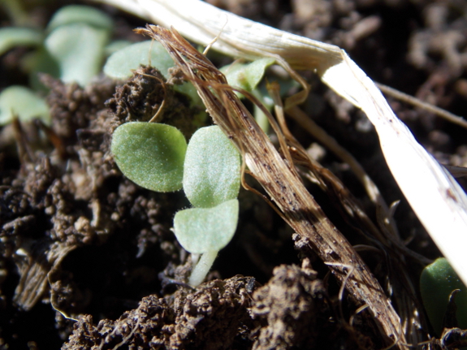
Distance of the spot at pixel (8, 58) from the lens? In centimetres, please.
6 cm.

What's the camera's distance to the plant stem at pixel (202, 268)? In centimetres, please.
4 cm.

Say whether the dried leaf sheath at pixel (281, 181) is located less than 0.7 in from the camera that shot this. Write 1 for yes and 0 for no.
0

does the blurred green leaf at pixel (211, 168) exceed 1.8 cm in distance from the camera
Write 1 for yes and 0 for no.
1

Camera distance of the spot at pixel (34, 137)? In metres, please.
0.05 m.

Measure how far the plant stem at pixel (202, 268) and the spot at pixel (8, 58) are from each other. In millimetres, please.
37 mm.

